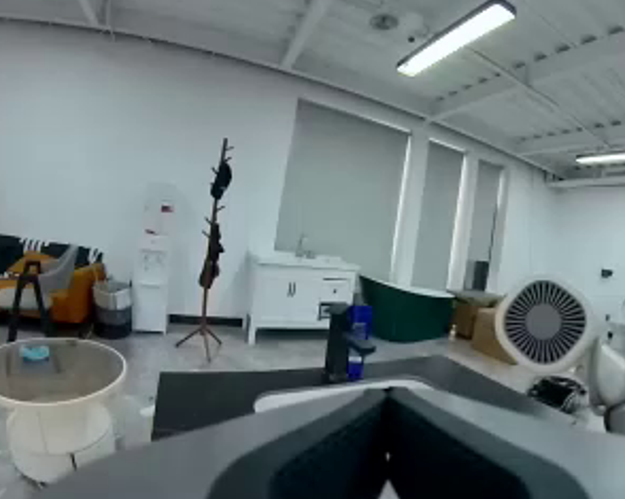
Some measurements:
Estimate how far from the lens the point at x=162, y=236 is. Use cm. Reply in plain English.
Looking through the camera, the point at x=162, y=236 is about 269.9cm away.
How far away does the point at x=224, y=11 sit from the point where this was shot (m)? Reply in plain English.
The z-distance from the camera to the point at x=224, y=11 is 2.402m.
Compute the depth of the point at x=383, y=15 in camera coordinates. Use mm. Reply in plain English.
From the lens, the point at x=383, y=15 is about 1711mm away.
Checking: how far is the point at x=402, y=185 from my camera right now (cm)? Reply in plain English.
The range from the camera to the point at x=402, y=185 is 374.5cm.
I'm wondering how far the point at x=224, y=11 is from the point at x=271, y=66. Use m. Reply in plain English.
In the real scene, the point at x=271, y=66 and the point at x=224, y=11 are separated by 0.789m, point to point.
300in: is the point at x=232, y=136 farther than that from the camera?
No
